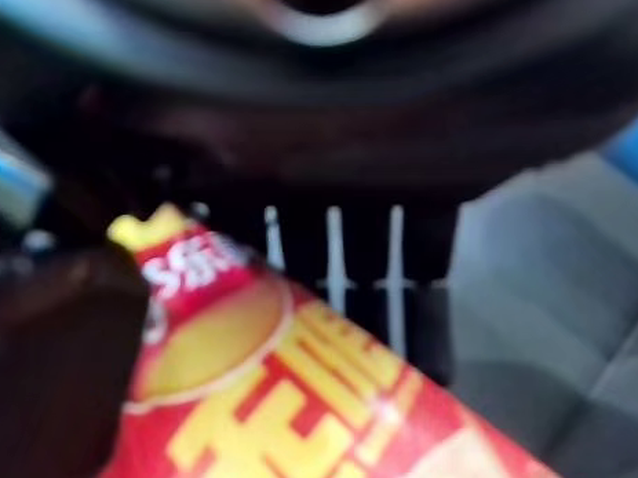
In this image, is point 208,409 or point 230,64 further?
point 208,409

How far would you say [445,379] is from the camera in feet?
0.359

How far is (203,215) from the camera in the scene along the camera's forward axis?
103mm

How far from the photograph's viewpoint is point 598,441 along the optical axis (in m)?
0.199

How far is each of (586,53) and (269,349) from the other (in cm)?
6.9

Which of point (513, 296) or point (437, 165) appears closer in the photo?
point (437, 165)

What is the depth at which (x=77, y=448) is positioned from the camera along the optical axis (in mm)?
69

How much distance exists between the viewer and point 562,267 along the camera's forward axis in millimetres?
241

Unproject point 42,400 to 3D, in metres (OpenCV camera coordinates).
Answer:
(-0.040, 0.024, 0.062)

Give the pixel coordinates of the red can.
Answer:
(325, 467)

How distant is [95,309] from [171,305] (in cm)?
2.0

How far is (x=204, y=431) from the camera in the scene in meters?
0.075

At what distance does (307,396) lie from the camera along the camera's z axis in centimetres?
7.9

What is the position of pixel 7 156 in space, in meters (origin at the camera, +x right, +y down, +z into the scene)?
(-0.042, -0.011, 0.062)

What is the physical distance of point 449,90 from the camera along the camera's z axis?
0.050 metres

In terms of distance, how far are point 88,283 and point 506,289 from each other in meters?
0.231

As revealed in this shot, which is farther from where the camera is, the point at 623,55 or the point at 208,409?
the point at 208,409
